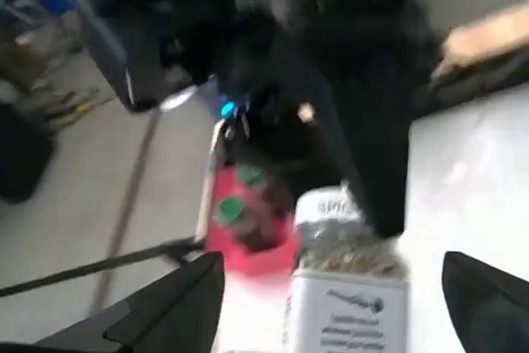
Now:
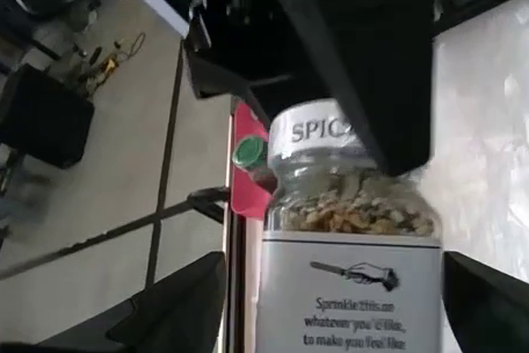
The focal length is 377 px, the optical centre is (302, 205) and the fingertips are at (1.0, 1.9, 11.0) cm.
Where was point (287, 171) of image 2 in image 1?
[309, 233]
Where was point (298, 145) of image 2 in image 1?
[320, 217]
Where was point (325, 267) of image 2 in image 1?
[337, 295]
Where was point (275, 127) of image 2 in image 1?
[303, 203]
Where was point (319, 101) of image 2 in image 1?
[336, 188]
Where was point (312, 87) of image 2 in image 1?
[322, 175]
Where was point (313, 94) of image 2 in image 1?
[324, 179]
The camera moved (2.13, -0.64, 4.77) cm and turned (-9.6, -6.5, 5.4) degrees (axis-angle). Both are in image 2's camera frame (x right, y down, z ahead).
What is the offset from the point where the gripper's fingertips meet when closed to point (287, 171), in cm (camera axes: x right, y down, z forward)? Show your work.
Match in image 1: (309, 233)
Lens distortion: small
Without the rotation = (309, 233) rotated by (9.6, 6.5, -5.4) degrees = (352, 167)
Parallax in x = 352 - 287 = 65 px
Pixels from centre = 352 - 302 = 50 px
Depth = (focal length * move right - pixels from centre * move ahead) / parallax = (377 * 2.13 - 50 * 4.77) / 65 = (803.01 - 238.5) / 65 = 564.51 / 65 = 8.7 cm
Right of the camera = (x - centre x) * depth / focal length = (287 - 302) * 8.7 / 377 = -0.3 cm
Down from the camera = (y - centre y) * depth / focal length = (171 - 205) * 8.7 / 377 = -0.8 cm
Offset = (right, down, depth) - fingertips = (-0.3, -0.8, 8.7) - (1.0, 1.9, 11.0) = (-1.3, -2.7, -2.3) cm
Would closing now pinch that exact spot? no
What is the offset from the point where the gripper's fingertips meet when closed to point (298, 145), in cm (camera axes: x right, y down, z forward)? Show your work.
Match in image 1: (320, 217)
Lens distortion: small
Without the rotation = (320, 217) rotated by (9.6, 6.5, -5.4) degrees = (362, 149)
Parallax in x = 362 - 298 = 64 px
Pixels from centre = 362 - 302 = 60 px
Depth = (focal length * move right - pixels from centre * move ahead) / parallax = (377 * 2.13 - 60 * 4.77) / 64 = (803.01 - 286.2) / 64 = 516.81 / 64 = 8.1 cm
Right of the camera = (x - centre x) * depth / focal length = (298 - 302) * 8.1 / 377 = -0.1 cm
Down from the camera = (y - centre y) * depth / focal length = (145 - 205) * 8.1 / 377 = -1.3 cm
Offset = (right, down, depth) - fingertips = (-0.1, -1.3, 8.1) - (1.0, 1.9, 11.0) = (-1.1, -3.2, -2.9) cm
Would closing now pinch that exact spot? no
